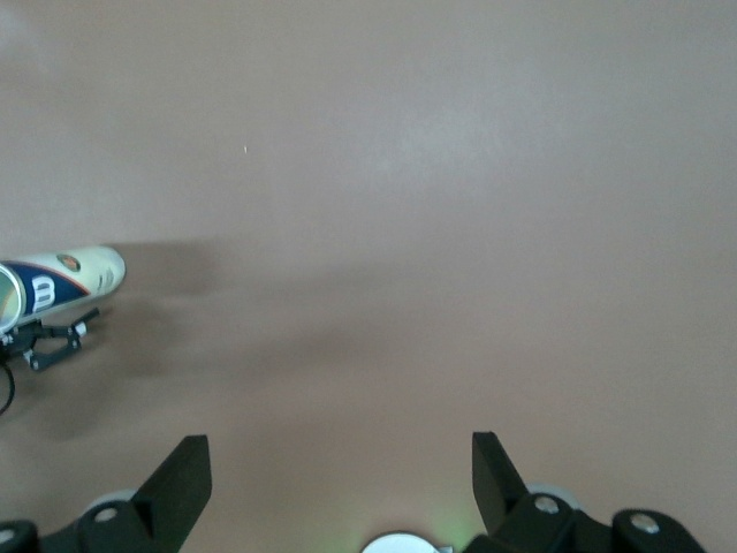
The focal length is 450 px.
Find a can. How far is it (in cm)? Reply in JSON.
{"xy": [42, 285], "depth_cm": 48.8}
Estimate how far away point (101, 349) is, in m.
0.69
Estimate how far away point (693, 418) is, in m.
0.69
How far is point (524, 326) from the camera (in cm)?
66.9
